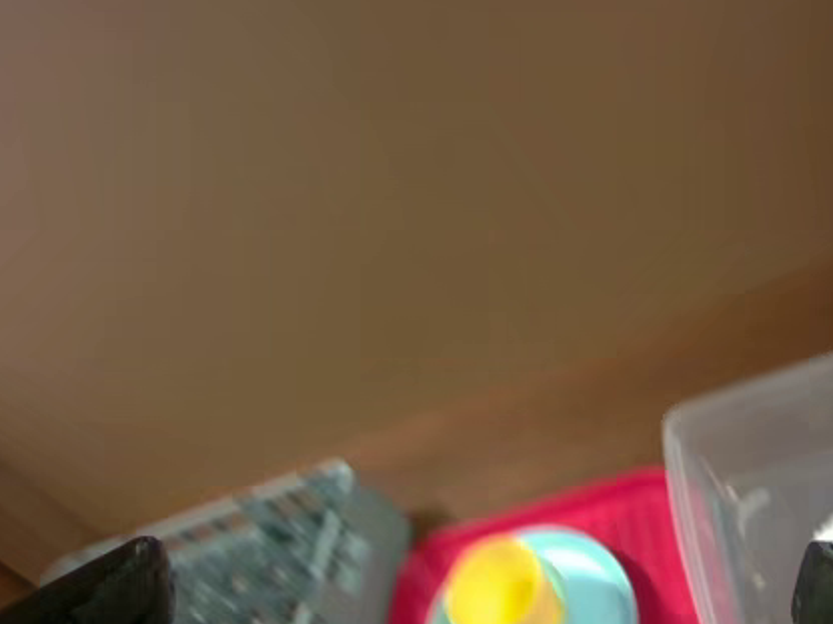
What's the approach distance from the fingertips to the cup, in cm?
25.7 cm

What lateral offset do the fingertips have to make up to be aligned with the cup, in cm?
1.3 cm to the right

